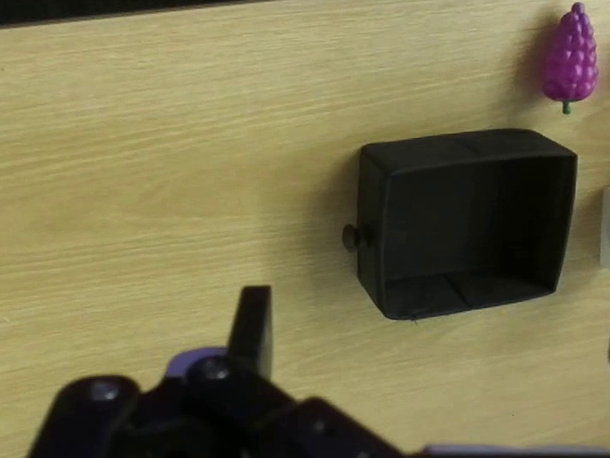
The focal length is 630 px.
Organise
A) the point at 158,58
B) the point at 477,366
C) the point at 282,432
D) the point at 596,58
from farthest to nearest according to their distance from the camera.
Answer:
the point at 477,366, the point at 596,58, the point at 158,58, the point at 282,432

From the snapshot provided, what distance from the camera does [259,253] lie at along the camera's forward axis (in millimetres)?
558

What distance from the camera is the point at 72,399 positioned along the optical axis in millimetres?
106

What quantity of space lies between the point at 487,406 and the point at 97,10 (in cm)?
99.3

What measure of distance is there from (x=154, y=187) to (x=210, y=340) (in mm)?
158

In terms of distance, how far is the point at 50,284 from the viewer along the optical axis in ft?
1.73

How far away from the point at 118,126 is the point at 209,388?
0.41 metres

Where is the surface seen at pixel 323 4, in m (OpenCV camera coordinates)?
(0.014, -0.171, 0.480)

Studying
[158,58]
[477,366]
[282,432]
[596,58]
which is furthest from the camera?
[477,366]

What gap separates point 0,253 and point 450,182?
0.38m

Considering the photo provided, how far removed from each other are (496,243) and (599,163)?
125mm

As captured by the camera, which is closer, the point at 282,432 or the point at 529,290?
the point at 282,432

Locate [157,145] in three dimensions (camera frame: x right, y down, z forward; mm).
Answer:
(-115, -65, 499)

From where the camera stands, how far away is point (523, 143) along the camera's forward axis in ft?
1.70

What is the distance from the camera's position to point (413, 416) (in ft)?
2.24

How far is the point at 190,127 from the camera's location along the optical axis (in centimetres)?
49.9

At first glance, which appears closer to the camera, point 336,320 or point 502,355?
point 336,320

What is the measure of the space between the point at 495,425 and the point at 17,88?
594 millimetres

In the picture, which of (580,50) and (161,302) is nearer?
(580,50)

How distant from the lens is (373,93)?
1.696ft

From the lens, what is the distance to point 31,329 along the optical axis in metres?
0.54

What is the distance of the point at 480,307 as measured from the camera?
0.55 meters

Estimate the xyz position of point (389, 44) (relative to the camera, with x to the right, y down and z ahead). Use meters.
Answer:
(0.068, -0.148, 0.503)
